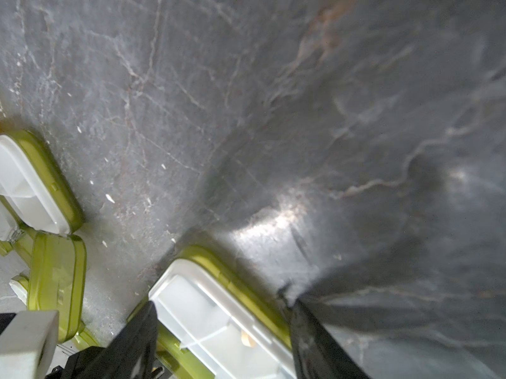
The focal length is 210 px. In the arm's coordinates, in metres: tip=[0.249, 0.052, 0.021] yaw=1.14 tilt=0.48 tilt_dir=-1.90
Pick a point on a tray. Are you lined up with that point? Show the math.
Tray: pixel (206, 315)
Spot straight below the gripper: (229, 308)
Gap right in the image ≈ -0.014 m
Gap up in the image ≈ -0.016 m
Image right, in the arm's axes = (cos(yaw), sin(yaw)) = (cos(1.14), sin(1.14)) = (0.418, 0.909)
Image up, in the arm's axes = (-sin(yaw), cos(yaw)) = (-0.909, 0.418)
Move = gap right · image right + gap up · image up = -0.014 · (0.418, 0.909) + (-0.016) · (-0.909, 0.418) = (0.009, -0.019) m
New position = tip + move = (0.249, 0.052) + (0.009, -0.019) = (0.258, 0.033) m
Distance to move = √(0.009² + (-0.019)²) = 0.021 m
Lined up (within 0.02 m)? 0.021 ≥ 0.02, so no
